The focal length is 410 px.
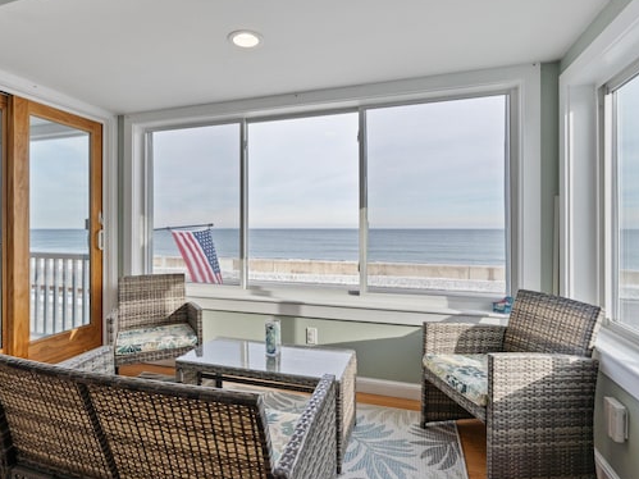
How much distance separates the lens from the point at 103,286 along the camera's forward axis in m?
3.57

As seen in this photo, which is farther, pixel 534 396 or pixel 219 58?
pixel 219 58

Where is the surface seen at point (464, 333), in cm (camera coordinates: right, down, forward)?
(85, 56, 253)

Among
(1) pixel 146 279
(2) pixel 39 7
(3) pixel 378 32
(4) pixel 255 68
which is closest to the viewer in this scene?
(2) pixel 39 7

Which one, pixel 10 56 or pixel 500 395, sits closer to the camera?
pixel 500 395

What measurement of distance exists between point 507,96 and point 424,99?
548 mm

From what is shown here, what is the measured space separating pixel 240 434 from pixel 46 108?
3146 millimetres

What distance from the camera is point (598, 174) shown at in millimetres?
2483

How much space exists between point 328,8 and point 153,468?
2.03 m

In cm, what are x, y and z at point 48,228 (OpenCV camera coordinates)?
(-215, -9, 308)

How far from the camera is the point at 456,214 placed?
309 centimetres

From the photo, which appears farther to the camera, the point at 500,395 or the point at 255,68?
the point at 255,68

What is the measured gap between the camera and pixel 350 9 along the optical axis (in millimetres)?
2010

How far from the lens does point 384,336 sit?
3027 mm

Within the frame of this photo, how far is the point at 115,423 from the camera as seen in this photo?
111 cm

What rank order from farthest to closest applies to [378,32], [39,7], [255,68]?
[255,68], [378,32], [39,7]

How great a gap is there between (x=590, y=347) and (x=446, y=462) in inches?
35.5

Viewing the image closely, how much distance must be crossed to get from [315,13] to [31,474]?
2.23 metres

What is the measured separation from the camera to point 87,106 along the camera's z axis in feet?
10.9

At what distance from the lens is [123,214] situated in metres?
3.70

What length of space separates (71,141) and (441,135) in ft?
9.80

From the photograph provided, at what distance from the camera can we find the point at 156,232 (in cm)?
383

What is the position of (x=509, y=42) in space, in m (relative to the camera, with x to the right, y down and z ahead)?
(1.08, -1.13, 2.45)
